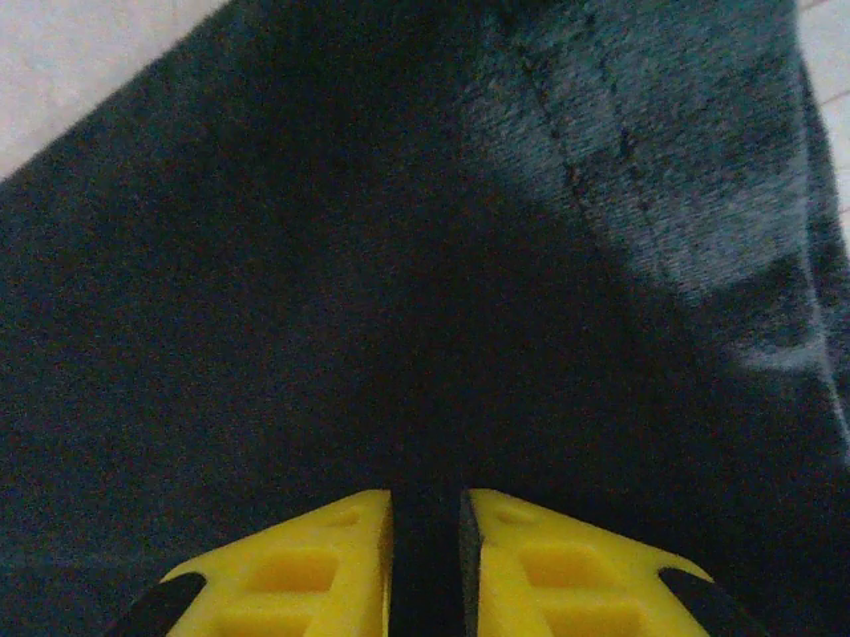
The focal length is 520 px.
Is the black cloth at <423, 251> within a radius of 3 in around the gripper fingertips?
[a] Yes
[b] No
[a] Yes

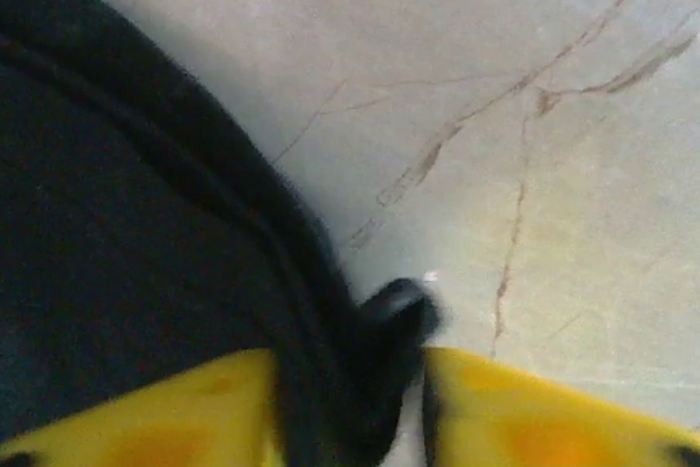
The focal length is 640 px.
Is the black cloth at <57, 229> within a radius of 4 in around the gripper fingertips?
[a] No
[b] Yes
[b] Yes

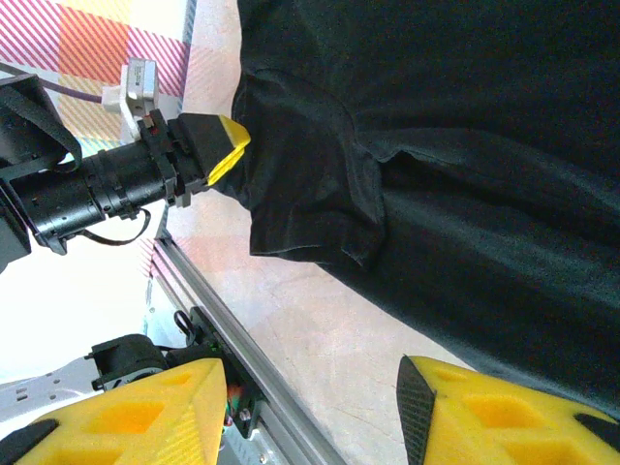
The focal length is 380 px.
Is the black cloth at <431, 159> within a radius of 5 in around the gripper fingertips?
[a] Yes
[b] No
[b] No

